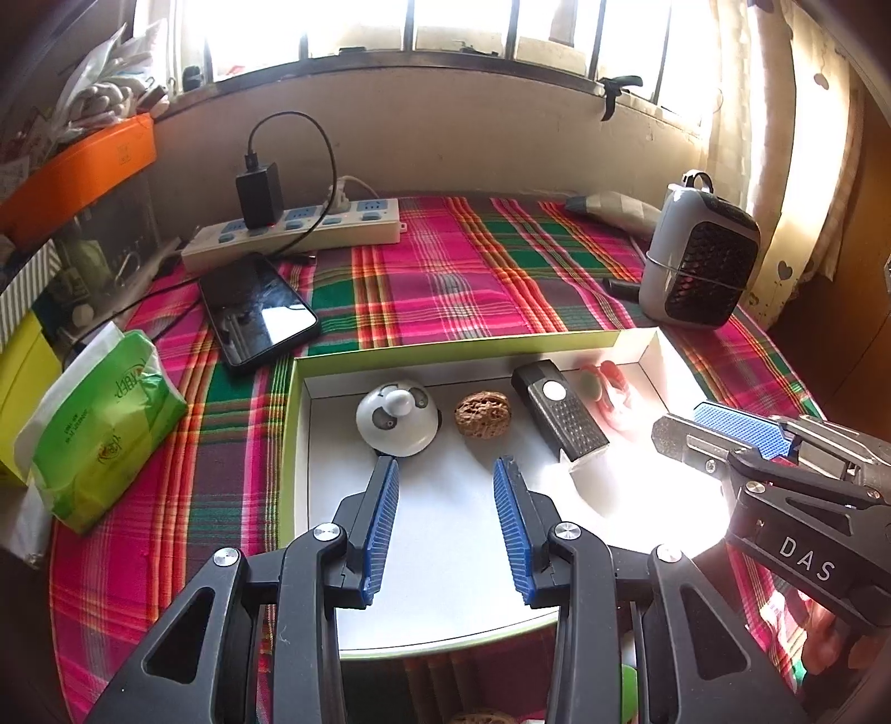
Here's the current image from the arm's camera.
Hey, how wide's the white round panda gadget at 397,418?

roughly 4.3 centimetres

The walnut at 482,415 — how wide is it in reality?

roughly 2.9 centimetres

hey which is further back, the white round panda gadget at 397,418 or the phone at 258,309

the phone

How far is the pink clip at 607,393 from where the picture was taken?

roughly 19.4 centimetres

